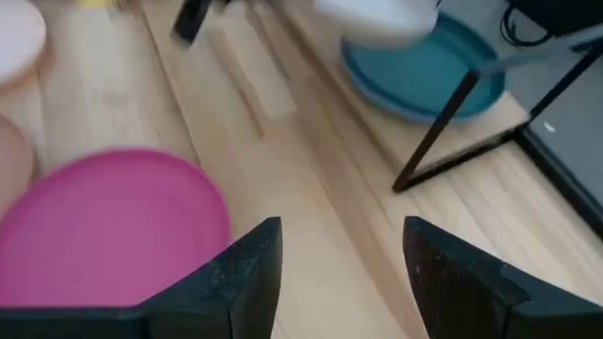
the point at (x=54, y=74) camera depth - 42.8 centimeters
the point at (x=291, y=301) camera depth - 32.5 centimeters
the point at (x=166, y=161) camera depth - 36.6 centimeters
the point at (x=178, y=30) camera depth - 31.9 centimeters
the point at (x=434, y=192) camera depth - 40.5 centimeters
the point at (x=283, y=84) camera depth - 46.4 centimeters
